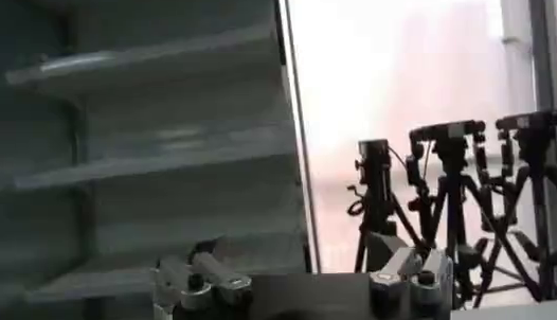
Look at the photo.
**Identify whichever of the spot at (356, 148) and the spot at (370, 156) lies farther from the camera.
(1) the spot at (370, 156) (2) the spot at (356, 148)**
(2)

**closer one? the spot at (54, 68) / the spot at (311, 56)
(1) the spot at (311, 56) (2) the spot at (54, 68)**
(2)

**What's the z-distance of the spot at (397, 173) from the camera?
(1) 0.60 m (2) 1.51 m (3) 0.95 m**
(2)

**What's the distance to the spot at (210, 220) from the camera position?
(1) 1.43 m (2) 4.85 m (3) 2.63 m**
(1)

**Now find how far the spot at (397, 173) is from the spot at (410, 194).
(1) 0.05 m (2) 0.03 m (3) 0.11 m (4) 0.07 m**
(3)

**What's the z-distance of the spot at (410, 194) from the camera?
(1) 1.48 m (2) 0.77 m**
(1)

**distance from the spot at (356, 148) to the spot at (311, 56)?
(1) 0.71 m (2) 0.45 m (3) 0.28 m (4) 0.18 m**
(2)

